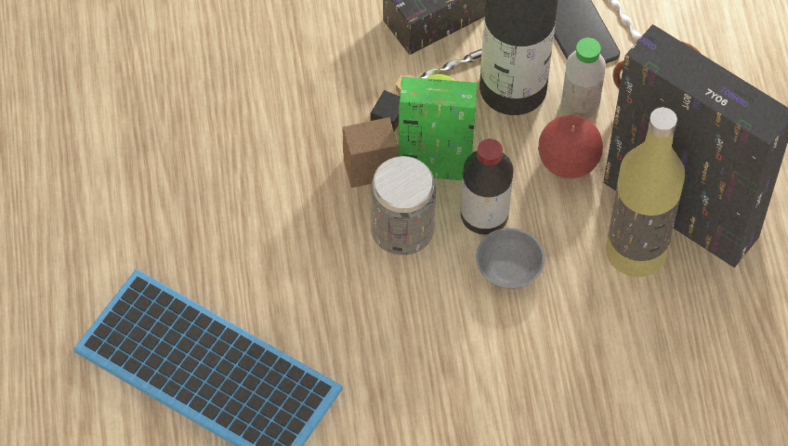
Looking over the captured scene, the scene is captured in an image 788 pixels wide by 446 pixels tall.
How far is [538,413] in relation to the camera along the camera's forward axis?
2654 mm

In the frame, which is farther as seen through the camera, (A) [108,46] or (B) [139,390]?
(A) [108,46]

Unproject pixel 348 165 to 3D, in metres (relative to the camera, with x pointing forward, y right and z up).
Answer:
(2.793, -0.058, 0.072)

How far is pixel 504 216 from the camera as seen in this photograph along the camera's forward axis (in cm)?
275.6

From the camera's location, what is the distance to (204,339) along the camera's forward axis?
2.681m

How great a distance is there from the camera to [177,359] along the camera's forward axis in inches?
105.03

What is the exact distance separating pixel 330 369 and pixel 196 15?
552mm

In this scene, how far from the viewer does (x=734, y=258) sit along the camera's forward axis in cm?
273.8

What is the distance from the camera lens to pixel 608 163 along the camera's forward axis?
2773mm

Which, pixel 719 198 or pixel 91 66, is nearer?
pixel 719 198

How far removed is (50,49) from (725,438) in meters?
1.007

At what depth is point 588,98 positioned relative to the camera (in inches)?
111.07

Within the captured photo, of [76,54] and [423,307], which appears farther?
[76,54]

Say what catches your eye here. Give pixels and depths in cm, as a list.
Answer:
- box (707,139): 258.4 cm

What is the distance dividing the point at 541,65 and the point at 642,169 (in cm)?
27.6

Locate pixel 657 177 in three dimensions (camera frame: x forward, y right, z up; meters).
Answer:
(2.569, 0.304, 0.052)

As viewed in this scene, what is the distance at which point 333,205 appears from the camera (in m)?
2.796

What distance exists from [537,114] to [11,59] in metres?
0.688
